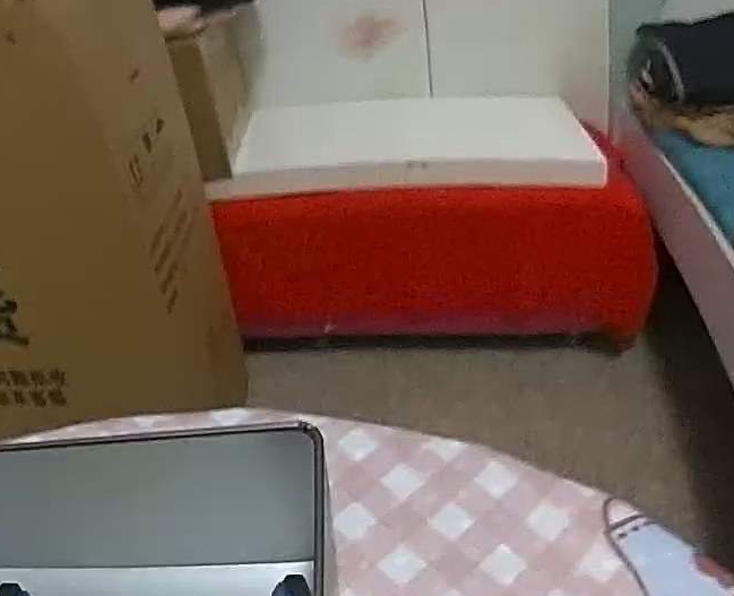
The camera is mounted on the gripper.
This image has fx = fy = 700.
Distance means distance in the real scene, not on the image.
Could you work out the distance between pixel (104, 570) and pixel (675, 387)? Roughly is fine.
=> 1.29 m.
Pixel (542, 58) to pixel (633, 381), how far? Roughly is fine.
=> 0.65 m.
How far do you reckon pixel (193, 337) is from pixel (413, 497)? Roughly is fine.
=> 0.78 m.
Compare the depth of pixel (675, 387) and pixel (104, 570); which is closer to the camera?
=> Pixel (104, 570).
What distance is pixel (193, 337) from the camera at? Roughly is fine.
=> 0.98 m.
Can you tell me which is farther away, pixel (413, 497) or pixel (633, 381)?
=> Pixel (633, 381).
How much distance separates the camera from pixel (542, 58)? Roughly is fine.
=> 1.37 m.
